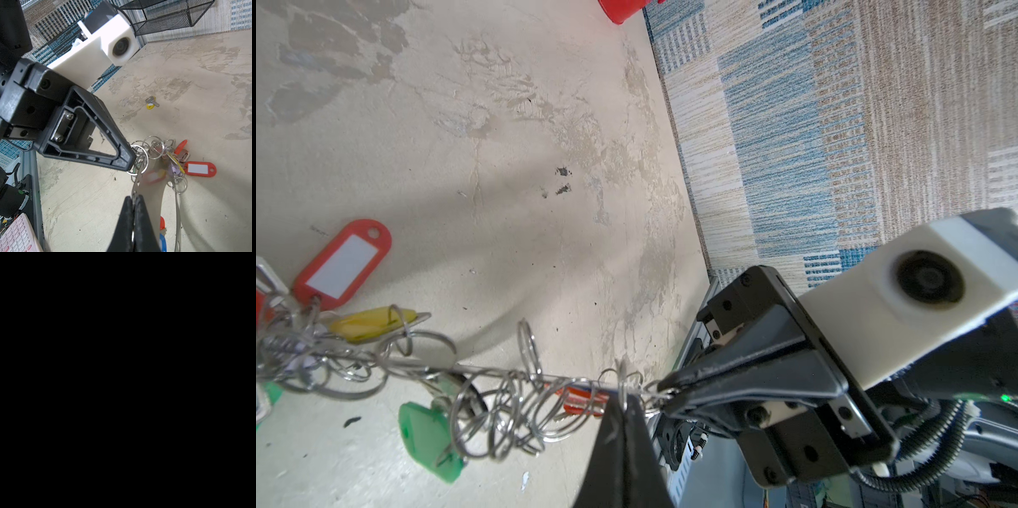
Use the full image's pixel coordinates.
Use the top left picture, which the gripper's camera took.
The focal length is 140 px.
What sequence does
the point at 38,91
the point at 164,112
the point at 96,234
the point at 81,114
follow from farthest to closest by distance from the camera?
the point at 164,112
the point at 96,234
the point at 81,114
the point at 38,91

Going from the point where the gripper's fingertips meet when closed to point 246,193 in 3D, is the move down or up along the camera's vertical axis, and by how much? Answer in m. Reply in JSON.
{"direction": "down", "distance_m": 0.033}

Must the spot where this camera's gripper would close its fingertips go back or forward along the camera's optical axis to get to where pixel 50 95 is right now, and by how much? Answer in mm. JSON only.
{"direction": "forward", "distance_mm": 21}

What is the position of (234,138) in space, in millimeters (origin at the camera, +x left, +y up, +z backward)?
(-181, -20, -227)

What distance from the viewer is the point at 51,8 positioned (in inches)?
21.66

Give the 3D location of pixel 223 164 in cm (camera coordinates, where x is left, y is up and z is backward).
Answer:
(-15.2, -5.5, -21.3)

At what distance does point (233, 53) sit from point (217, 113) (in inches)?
7.73

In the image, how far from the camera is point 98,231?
0.826 feet

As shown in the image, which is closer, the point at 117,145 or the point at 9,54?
the point at 117,145

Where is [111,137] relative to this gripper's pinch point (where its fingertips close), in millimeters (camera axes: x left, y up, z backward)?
(16, 40, -29)

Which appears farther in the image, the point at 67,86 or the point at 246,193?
the point at 246,193

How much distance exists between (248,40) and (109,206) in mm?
508

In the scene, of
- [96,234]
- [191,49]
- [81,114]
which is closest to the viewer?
[81,114]

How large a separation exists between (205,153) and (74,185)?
0.300 meters

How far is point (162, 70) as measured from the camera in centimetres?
48.3

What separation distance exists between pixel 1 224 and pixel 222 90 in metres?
0.619

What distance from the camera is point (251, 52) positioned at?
324 millimetres

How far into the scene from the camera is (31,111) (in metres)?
0.118

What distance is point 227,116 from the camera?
25.6 centimetres

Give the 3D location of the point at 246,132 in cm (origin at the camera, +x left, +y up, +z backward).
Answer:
(-19.9, -0.9, -22.3)

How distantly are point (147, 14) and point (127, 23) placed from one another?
0.647 metres

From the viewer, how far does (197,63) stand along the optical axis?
1.329 feet

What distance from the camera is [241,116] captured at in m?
0.242

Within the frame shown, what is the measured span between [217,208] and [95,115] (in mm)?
197

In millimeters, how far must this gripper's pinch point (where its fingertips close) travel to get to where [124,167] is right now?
30

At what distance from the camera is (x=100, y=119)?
0.124m
